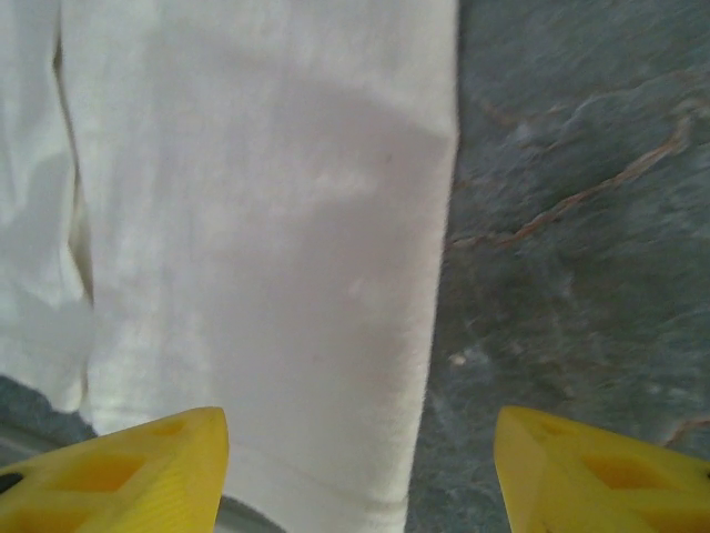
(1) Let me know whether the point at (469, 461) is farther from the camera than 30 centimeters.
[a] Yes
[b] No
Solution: [b]
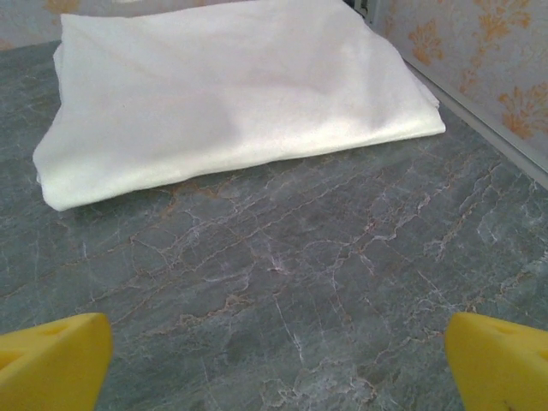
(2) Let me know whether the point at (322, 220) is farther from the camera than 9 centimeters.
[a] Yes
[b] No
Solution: [a]
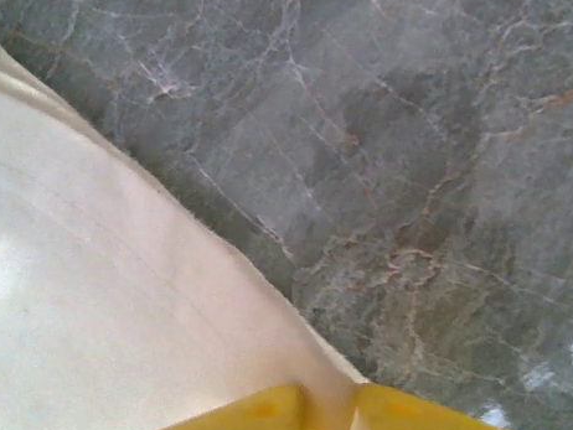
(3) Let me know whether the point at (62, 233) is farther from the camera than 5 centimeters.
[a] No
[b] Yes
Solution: [b]
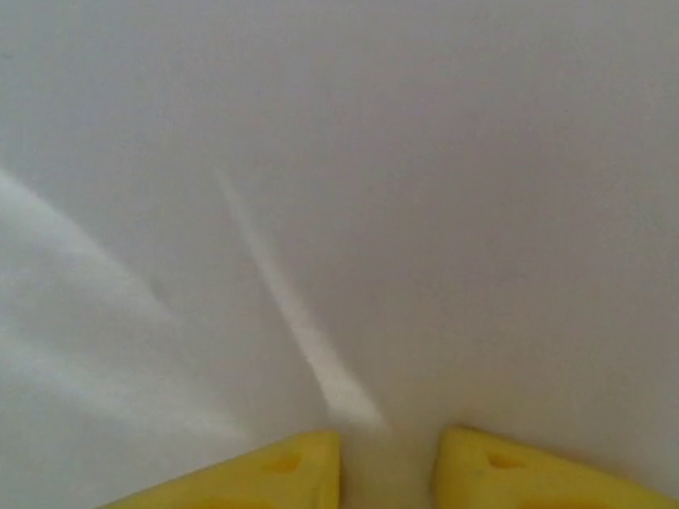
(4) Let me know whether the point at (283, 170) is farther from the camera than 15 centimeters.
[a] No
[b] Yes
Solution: [a]
